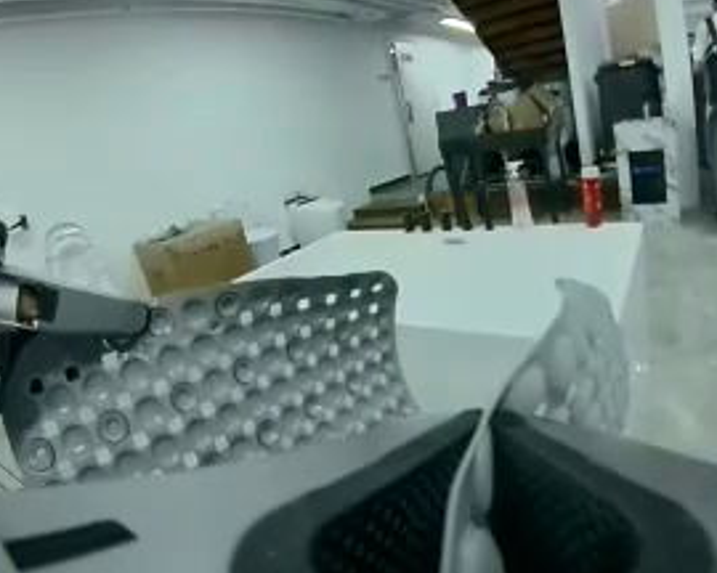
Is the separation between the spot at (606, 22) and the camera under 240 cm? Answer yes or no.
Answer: no
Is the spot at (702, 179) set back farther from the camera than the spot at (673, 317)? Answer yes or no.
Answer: yes
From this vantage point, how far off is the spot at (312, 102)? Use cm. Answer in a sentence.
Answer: The camera's distance to the spot at (312, 102) comes out to 417 cm.
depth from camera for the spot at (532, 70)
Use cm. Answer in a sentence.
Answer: The range from the camera to the spot at (532, 70) is 431 cm.
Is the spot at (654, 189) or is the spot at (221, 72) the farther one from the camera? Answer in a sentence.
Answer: As for the spot at (654, 189) and the spot at (221, 72), the farther away is the spot at (221, 72).
